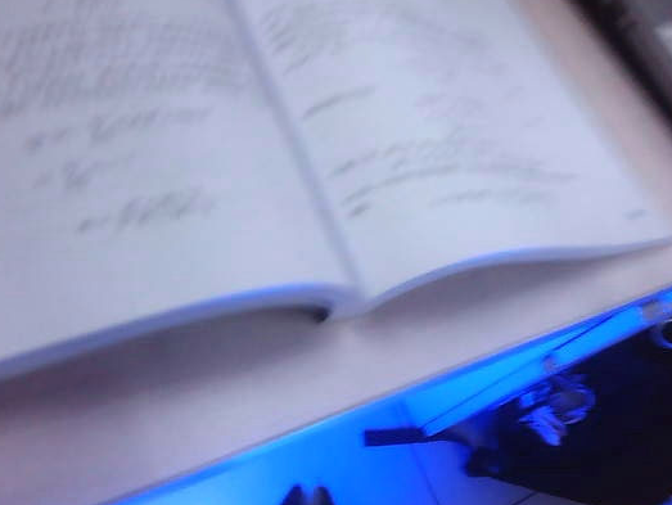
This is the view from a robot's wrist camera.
(1) In this image, which is closer: the spot at pixel (343, 356) or the spot at pixel (618, 230)?
Solution: the spot at pixel (343, 356)
(2) is the camera less than 0.3 m away from the spot at pixel (369, 129)
Solution: yep
(3) how far is it the spot at pixel (402, 179) to the spot at pixel (343, 356)
Solution: Around 0.070 m, point to point.
(4) Which has more distance from the camera: the spot at pixel (402, 179) or the spot at pixel (81, 436)?
Solution: The spot at pixel (402, 179) is the farther one.
(5) I'm wondering how far the spot at pixel (400, 118) is from the spot at pixel (145, 68).
Solution: Straight line: 0.097 m.
(6) What depth does the camera see the spot at pixel (400, 118) at?
Solution: The spot at pixel (400, 118) sits about 0.240 m away.
(7) What's the distance from my viewpoint to the spot at pixel (145, 68)?
Solution: Approximately 0.206 m.
(8) How far off is the spot at pixel (618, 230) from the spot at pixel (369, 129)?
Solution: About 0.132 m apart.
